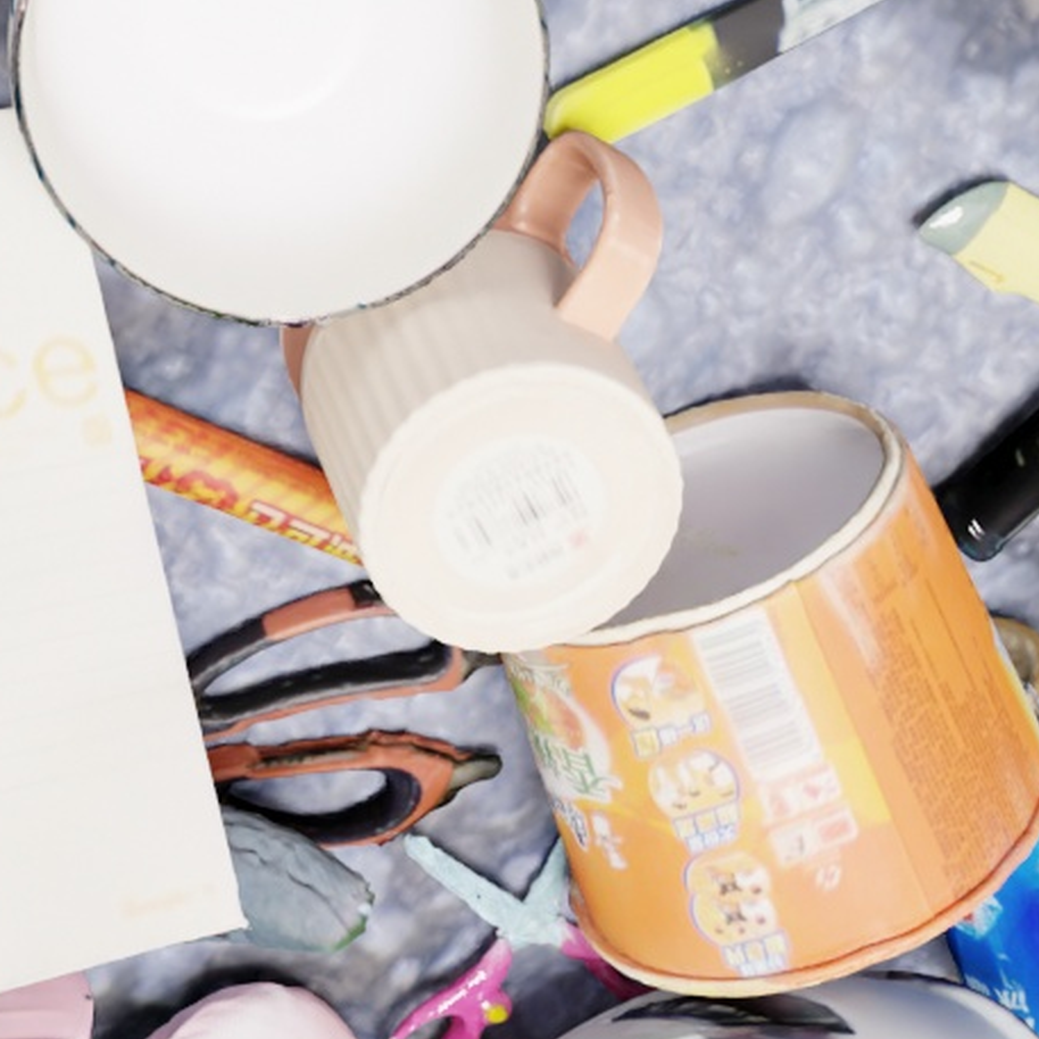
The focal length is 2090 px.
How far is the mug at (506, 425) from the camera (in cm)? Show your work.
Edges: (564, 133), (564, 642)
Real span ≈ 12.7 cm
Span in the image = 642 - 133 = 509 px
Distance = focal length · real span / span in the image = 2090 · 12.7 / 509 = 52.1 cm
